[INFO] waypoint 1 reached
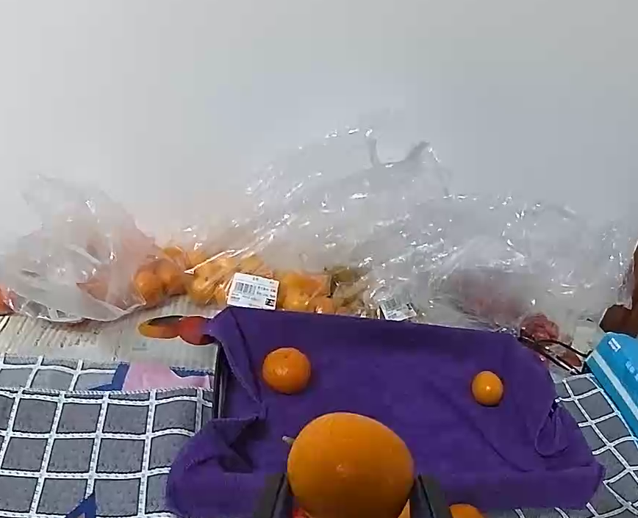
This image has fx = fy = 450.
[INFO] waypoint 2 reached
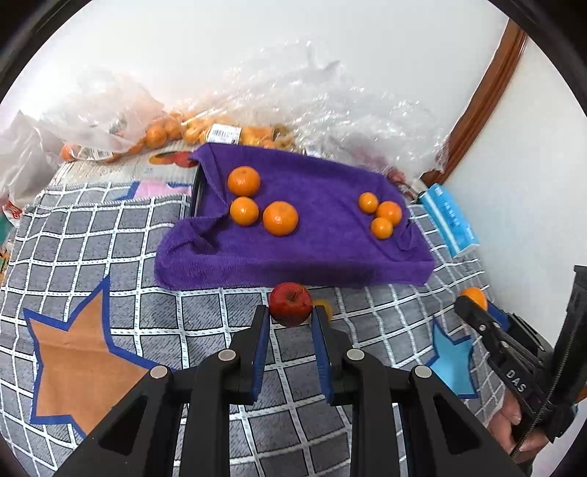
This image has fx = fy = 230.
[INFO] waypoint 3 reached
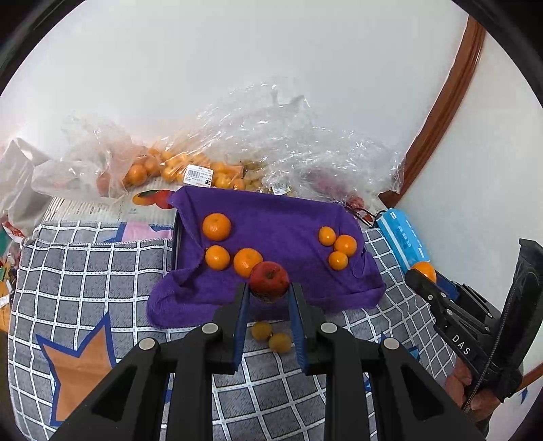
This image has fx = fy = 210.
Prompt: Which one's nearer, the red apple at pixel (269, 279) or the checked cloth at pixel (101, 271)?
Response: red apple

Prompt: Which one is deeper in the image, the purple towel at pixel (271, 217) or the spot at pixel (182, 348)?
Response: purple towel at pixel (271, 217)

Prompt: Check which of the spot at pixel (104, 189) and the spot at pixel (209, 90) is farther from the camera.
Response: spot at pixel (209, 90)

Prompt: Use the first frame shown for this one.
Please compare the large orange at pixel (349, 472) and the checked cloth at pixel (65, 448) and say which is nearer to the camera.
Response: large orange

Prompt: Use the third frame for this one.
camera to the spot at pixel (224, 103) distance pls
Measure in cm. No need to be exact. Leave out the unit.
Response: 29

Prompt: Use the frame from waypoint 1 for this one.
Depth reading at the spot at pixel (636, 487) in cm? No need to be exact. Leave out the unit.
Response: 32

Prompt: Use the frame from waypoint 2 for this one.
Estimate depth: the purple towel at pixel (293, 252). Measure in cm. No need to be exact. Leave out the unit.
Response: 25

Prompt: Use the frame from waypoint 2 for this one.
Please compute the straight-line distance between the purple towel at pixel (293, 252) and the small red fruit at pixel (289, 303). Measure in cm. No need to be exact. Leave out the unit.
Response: 14

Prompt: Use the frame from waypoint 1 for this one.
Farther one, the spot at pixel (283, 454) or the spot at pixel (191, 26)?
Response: spot at pixel (191, 26)

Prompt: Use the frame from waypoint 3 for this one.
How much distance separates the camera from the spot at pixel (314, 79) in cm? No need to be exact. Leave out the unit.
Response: 35

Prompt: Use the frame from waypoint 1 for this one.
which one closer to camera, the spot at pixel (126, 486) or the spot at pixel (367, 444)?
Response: spot at pixel (367, 444)

